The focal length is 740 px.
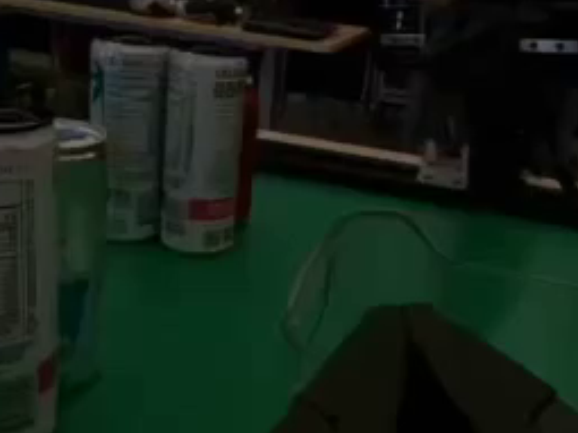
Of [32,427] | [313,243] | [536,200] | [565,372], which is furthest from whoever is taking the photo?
[536,200]

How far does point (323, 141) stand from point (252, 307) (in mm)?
407

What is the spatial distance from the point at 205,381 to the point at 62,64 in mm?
3462

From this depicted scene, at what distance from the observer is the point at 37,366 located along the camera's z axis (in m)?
0.339

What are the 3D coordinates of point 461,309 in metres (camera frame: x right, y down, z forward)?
(0.127, 0.068, 0.535)

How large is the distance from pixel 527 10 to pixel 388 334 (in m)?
0.545

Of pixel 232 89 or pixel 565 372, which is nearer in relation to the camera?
pixel 565 372

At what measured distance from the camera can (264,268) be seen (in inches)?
22.27

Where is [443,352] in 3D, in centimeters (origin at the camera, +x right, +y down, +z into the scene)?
(1.8, 1.6, 8.6)

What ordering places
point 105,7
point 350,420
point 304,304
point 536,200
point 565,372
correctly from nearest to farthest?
point 350,420 → point 565,372 → point 304,304 → point 536,200 → point 105,7

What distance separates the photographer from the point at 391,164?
0.825m

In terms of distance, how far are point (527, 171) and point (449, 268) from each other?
229 mm

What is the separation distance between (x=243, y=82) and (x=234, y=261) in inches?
5.45

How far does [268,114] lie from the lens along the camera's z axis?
2739 millimetres

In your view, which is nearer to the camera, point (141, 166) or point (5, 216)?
point (5, 216)

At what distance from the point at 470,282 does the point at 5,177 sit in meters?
0.389

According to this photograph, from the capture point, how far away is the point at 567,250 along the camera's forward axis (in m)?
0.666

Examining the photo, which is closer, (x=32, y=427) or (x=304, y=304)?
(x=32, y=427)

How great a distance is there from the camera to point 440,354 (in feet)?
0.282

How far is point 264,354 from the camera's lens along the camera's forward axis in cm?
45.3

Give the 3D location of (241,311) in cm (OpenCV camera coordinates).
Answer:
(-3.2, 6.4, 50.0)

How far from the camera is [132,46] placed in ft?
1.725

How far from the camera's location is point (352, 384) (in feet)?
0.254
